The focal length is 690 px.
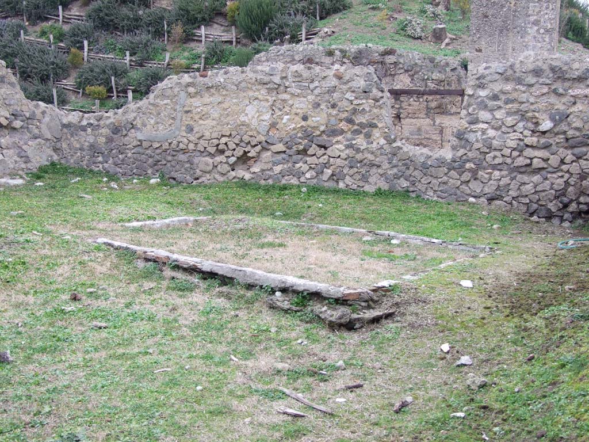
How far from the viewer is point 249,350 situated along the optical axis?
5.27 m

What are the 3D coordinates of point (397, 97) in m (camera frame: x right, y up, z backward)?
(2.36, 2.81, -15.84)

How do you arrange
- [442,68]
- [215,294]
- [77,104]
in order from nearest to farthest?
1. [215,294]
2. [442,68]
3. [77,104]

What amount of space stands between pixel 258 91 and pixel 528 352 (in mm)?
8677

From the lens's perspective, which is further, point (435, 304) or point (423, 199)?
point (423, 199)

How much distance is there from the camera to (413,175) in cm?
1144

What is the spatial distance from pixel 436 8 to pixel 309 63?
61.0ft

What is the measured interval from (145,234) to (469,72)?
593cm

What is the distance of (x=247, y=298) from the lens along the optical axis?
6238 mm

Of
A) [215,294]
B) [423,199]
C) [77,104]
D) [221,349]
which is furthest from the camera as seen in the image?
[77,104]

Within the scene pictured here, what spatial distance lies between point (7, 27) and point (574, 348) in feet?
101

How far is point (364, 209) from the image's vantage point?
422 inches

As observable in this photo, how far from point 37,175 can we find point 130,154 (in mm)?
1718

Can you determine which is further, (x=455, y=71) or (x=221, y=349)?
(x=455, y=71)

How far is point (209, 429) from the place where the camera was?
4.07m

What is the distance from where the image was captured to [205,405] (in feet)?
14.3

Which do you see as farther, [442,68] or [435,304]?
[442,68]

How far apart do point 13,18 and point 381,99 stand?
88.0ft

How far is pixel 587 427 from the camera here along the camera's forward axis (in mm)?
3502

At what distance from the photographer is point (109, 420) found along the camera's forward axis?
4102mm

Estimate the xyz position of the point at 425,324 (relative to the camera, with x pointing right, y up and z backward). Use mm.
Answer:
(1047, -826, -5559)

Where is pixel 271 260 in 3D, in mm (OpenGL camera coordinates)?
(-239, -414, -7305)

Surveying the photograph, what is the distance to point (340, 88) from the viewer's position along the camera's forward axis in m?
12.0
